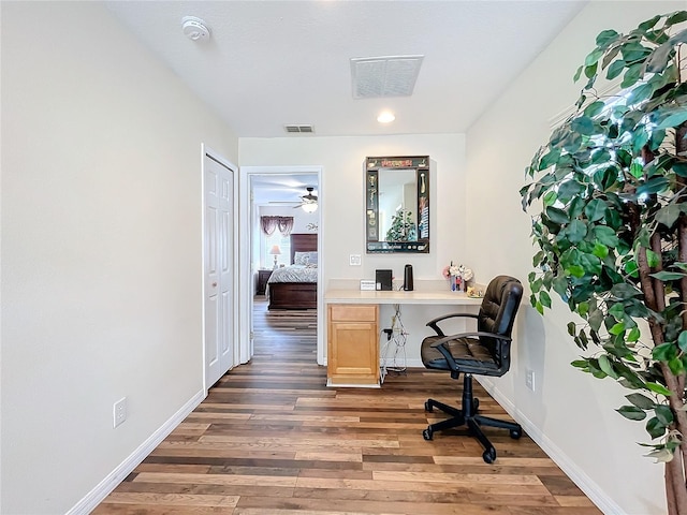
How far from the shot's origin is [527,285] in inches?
85.0

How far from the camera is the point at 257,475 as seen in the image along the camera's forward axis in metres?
1.74

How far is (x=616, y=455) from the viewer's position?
4.69 ft

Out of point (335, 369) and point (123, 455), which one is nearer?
point (123, 455)

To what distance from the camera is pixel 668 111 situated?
2.32 feet

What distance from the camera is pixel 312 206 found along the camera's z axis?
6.40 metres

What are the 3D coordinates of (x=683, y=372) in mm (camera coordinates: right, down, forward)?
(812, 276, 763)

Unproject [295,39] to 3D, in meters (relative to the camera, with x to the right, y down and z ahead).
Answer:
(-0.27, -1.25, 1.83)

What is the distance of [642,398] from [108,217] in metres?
2.24

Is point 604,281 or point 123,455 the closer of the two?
point 604,281

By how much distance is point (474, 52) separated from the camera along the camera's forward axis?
1.95 m

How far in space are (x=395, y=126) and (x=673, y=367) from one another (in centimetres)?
279

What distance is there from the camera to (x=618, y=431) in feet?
4.65

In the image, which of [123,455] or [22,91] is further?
[123,455]

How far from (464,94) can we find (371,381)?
250 cm

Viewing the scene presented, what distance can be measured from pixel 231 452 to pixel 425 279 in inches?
90.6

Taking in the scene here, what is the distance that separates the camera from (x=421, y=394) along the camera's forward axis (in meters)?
2.73

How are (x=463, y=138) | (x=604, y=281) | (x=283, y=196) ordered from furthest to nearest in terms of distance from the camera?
(x=283, y=196)
(x=463, y=138)
(x=604, y=281)

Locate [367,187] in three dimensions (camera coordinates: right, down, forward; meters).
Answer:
(0.25, -0.74, 3.36)

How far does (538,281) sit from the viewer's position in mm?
1035

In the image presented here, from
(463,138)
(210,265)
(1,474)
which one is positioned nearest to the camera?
(1,474)

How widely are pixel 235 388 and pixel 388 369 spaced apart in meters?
1.49

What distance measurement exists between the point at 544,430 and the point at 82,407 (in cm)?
251
